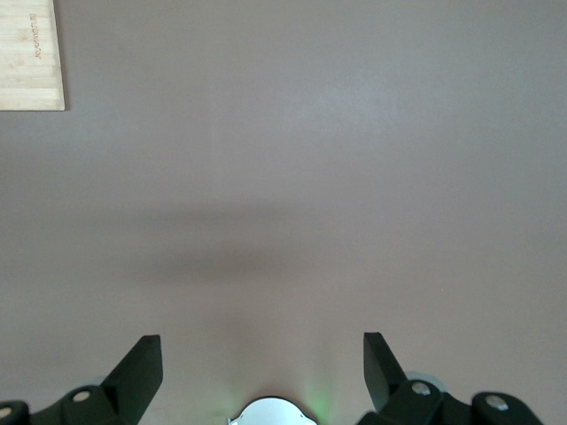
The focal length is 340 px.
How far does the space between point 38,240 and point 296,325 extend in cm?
53.0

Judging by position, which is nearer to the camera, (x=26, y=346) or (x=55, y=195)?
(x=55, y=195)

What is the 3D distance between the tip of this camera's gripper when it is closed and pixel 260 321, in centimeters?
53.9

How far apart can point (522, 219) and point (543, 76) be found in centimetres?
24.7

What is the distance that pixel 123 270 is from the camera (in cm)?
66.7

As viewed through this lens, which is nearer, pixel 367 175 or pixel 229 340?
pixel 367 175

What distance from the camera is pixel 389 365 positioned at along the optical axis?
11.9 cm

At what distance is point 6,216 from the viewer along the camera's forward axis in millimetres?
652

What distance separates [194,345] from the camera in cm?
69.3

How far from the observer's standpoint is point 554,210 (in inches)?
24.27

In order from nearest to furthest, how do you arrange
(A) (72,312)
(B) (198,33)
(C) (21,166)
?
(B) (198,33) < (C) (21,166) < (A) (72,312)

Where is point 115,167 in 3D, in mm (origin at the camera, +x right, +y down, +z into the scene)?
(-314, -85, 629)

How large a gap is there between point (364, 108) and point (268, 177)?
0.207 meters

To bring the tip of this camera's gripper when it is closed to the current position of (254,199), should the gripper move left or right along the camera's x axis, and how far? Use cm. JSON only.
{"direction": "left", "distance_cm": 4.6}

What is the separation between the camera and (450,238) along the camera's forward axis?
2.078ft

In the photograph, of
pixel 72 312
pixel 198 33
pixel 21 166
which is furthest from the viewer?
pixel 72 312

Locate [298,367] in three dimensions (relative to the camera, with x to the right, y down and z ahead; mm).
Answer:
(25, 313, 695)

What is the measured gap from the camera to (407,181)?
616 mm

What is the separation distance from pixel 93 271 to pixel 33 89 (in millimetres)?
346

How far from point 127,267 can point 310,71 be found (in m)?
0.503

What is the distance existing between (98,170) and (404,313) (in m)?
0.640

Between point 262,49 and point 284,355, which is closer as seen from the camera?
point 262,49

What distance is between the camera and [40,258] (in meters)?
0.667

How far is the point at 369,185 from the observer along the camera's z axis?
0.620m

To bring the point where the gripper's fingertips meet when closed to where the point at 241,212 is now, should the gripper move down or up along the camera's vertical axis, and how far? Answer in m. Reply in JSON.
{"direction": "up", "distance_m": 0.062}

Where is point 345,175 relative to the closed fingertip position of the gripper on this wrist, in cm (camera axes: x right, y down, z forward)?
(11.8, -12.8, 45.4)

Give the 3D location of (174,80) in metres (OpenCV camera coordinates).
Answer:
(-0.194, -0.234, 0.597)
